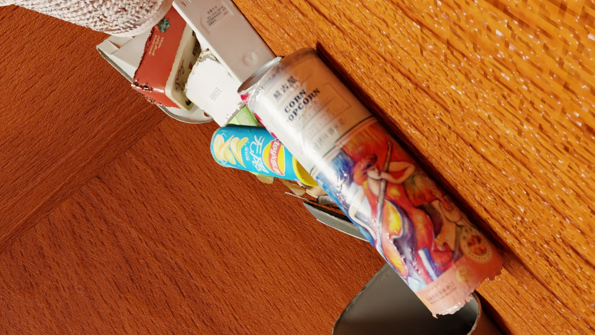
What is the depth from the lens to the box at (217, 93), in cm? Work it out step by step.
Edges: (192, 67), (239, 110)
True size parallel to the image plane ~ 8.9 cm
Size in the image = sqrt((239 - 192)**2 + (110 - 67)**2) = 64 px
Focal length ~ 490 px
Distance = focal length * true size / size in the image = 490 * 8.9 / 64 = 68.1 cm
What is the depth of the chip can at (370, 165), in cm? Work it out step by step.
Edges: (267, 63), (474, 291)
True size parallel to the image plane ~ 23.5 cm
Size in the image = sqrt((474 - 267)**2 + (291 - 63)**2) = 308 px
Distance = focal length * true size / size in the image = 490 * 23.5 / 308 = 37.4 cm
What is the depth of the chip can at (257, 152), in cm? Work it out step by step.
Edges: (212, 156), (314, 180)
True size parallel to the image plane ~ 14.8 cm
Size in the image = sqrt((314 - 212)**2 + (180 - 156)**2) = 105 px
Distance = focal length * true size / size in the image = 490 * 14.8 / 105 = 69.1 cm
